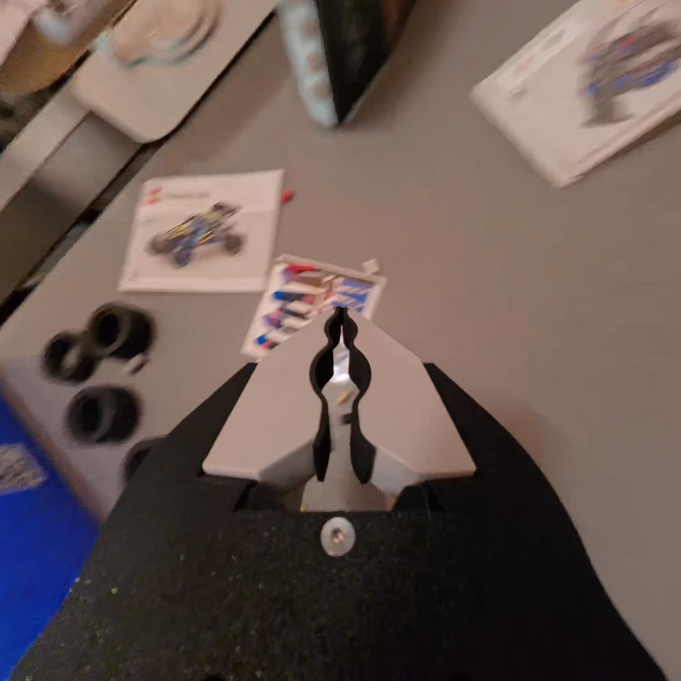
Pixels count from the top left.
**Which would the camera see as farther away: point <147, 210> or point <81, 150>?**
Point <81, 150>

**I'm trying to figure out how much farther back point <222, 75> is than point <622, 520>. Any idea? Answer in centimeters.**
About 12.2 centimeters

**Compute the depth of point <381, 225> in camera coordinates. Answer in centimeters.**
About 21.3 centimeters

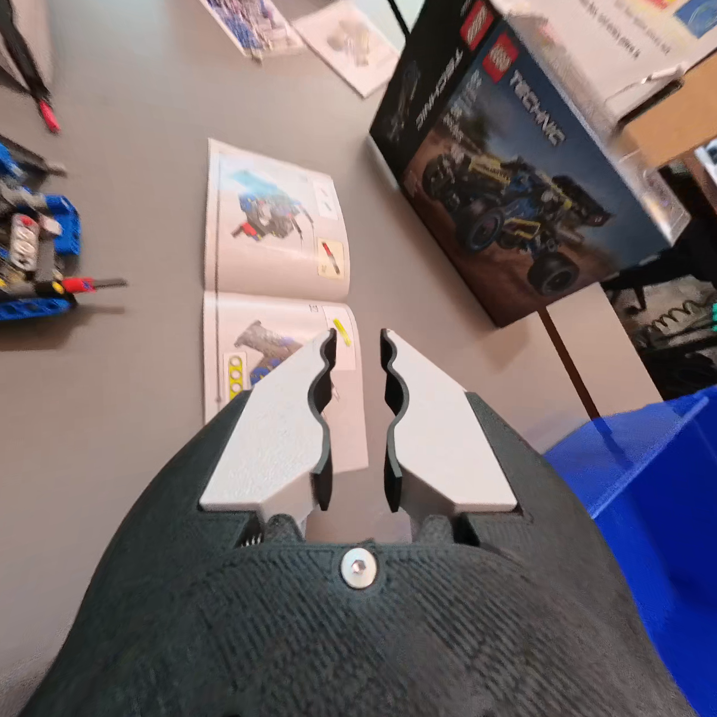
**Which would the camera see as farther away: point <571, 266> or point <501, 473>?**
Point <571, 266>

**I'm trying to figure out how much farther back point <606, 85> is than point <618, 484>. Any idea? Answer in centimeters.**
About 9.5 centimeters

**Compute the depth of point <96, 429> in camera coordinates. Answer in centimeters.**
About 16.0 centimeters

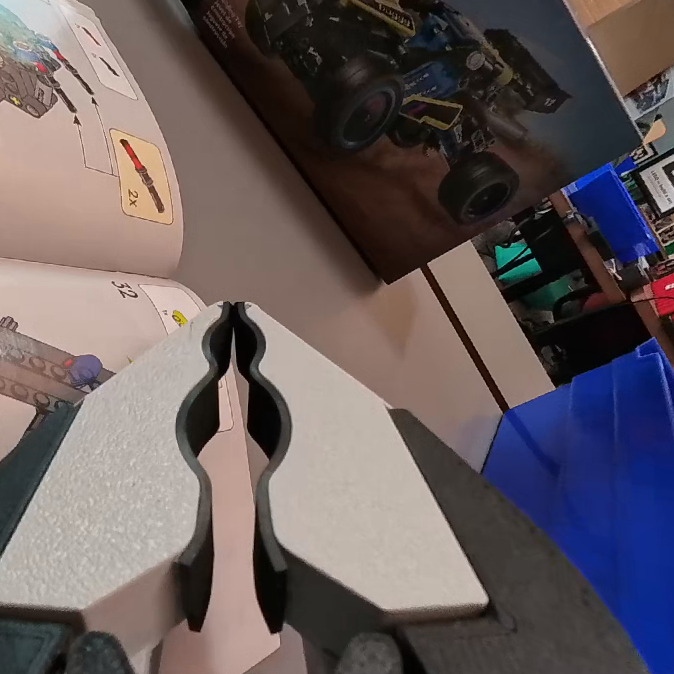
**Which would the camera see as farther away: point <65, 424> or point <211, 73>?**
Point <211, 73>

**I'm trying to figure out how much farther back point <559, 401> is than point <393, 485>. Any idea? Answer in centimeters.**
About 30.1 centimeters

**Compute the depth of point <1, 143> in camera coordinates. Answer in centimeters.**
About 13.4 centimeters

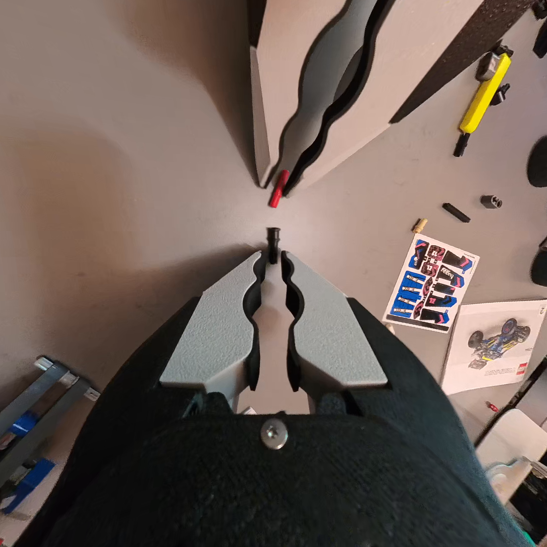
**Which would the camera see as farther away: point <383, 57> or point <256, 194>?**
Point <256, 194>

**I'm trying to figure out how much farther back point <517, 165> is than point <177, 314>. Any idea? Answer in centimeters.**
About 11.7 centimeters

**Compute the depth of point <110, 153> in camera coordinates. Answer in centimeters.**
About 11.9 centimeters

